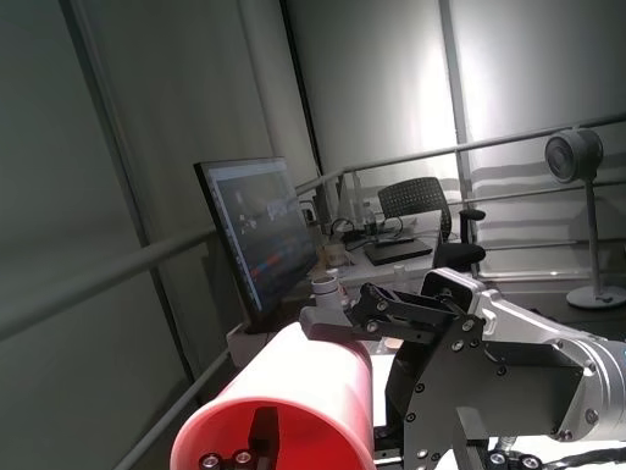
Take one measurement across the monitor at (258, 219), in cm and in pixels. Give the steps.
True size: about 35.7 cm
Endpoints: (238, 162), (285, 293)
Size in pixels = sqrt((285 - 238)^2 + (293 - 162)^2) = 139 px
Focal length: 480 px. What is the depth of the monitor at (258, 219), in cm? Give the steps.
Distance = focal length * true size / size in pixels = 480 * 35.7 / 139 = 123.3 cm
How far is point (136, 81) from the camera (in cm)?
143.7
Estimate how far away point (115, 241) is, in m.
1.255
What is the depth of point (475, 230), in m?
3.180
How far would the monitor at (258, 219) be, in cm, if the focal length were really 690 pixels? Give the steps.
Distance = focal length * true size / size in pixels = 690 * 35.7 / 139 = 177.2 cm
